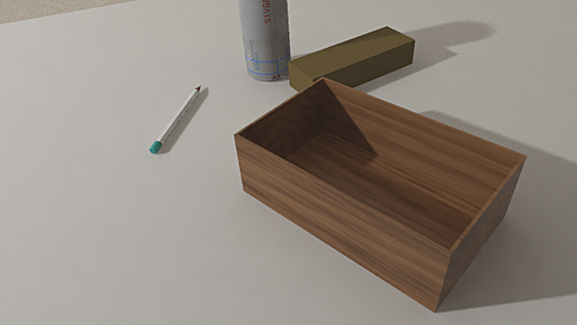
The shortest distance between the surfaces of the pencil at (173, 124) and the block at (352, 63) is 10 cm.
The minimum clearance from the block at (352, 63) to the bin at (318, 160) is 5 cm.
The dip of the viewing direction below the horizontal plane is 40 degrees.
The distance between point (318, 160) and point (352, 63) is 13 cm.
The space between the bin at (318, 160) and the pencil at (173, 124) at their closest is 10 cm.
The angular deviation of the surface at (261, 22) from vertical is 0 degrees.
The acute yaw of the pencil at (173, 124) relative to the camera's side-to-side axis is 76 degrees.
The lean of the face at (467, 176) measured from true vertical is 0 degrees.
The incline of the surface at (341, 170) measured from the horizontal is 0 degrees.
